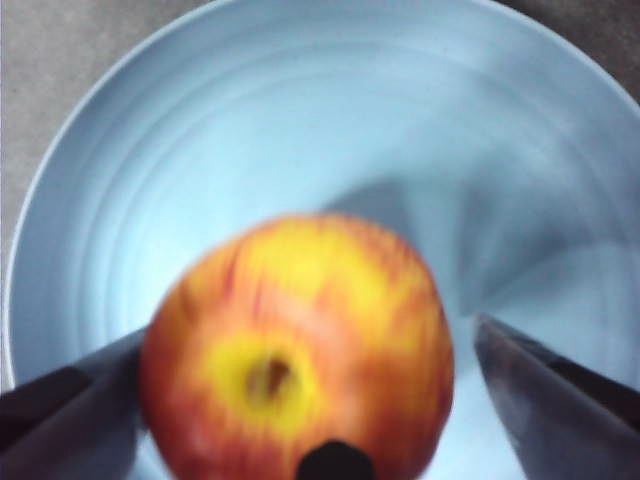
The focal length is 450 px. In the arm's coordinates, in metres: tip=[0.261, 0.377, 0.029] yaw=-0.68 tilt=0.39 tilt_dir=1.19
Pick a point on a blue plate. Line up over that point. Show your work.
Blue plate: at (299, 109)
Going straight down, the gripper lands at: (327, 325)
Offset right in the image ≈ -0.011 m
Offset up in the image ≈ 0.067 m
Image right, in the arm's axes = (cos(yaw), sin(yaw)) = (cos(-0.68), sin(-0.68)) = (0.778, -0.629)
Image up, in the arm's axes = (-sin(yaw), cos(yaw)) = (0.629, 0.778)
Move = offset right * image right + offset up * image up = -0.011 * (0.778, -0.629) + 0.067 * (0.629, 0.778) = (0.034, 0.059) m
Target = tip + move = (0.261, 0.377) + (0.034, 0.059) = (0.295, 0.436) m
Length of the move = sqrt(0.034^2 + 0.059^2) = 0.068 m
Lined up already (within 0.02 m)? 0.068 >= 0.02, so no
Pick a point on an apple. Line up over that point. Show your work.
Apple: at (299, 370)
Going straight down, the gripper lands at: (327, 325)
Offset right in the image ≈ 0.001 m
Offset up in the image ≈ 0.002 m
Image right, in the arm's axes = (cos(yaw), sin(yaw)) = (cos(-0.68), sin(-0.68)) = (0.778, -0.629)
Image up, in the arm's axes = (-sin(yaw), cos(yaw)) = (0.629, 0.778)
Move = offset right * image right + offset up * image up = 0.001 * (0.778, -0.629) + 0.002 * (0.629, 0.778) = (0.002, 0.001) m
Target = tip + move = (0.261, 0.377) + (0.002, 0.001) = (0.263, 0.378) m
Length of the move = sqrt(0.002^2 + 0.001^2) = 0.002 m
Lined up already (within 0.02 m)? 0.002 < 0.02, so yes
